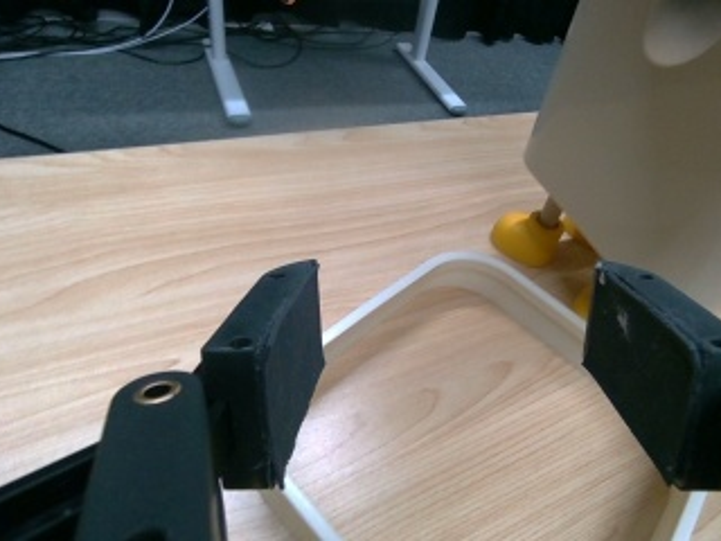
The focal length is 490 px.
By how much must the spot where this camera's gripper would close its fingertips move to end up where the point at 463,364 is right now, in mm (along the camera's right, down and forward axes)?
(37, 44, 157)

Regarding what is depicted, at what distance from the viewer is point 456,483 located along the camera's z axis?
0.734 feet

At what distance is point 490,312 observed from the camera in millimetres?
296

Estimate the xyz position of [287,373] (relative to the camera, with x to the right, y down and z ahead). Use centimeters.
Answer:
(-1.2, 1.7, 8.0)

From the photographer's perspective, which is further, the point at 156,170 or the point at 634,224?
the point at 156,170

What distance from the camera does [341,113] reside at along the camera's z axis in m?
1.588

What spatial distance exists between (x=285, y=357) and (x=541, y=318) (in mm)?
231

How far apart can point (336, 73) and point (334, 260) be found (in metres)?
1.624

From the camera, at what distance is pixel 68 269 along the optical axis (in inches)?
10.85

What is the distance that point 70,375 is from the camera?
0.778 ft

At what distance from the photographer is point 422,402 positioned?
250mm

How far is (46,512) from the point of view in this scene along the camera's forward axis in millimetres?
63

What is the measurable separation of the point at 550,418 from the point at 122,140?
1.366 metres

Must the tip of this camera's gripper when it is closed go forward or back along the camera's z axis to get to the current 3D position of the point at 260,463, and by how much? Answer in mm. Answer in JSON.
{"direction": "back", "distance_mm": 38}

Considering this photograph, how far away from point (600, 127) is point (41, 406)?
0.281m

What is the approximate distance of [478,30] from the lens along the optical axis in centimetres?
219.4

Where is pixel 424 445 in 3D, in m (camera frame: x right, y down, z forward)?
(0.031, 0.085, 0.234)

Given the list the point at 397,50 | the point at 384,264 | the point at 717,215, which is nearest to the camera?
the point at 717,215

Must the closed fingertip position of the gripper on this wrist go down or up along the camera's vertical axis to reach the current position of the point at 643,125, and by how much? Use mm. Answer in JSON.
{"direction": "up", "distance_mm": 70}

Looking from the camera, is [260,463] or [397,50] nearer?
[260,463]

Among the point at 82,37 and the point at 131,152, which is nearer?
the point at 131,152

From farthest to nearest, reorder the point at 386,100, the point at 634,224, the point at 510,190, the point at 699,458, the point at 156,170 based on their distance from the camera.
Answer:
1. the point at 386,100
2. the point at 510,190
3. the point at 156,170
4. the point at 634,224
5. the point at 699,458

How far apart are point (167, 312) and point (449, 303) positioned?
158 mm

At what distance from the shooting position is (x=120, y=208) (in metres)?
0.310

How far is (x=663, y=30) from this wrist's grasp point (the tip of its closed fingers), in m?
0.092

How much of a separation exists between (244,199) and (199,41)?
1.661 metres

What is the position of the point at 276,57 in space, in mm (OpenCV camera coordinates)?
(-295, -757, 1769)
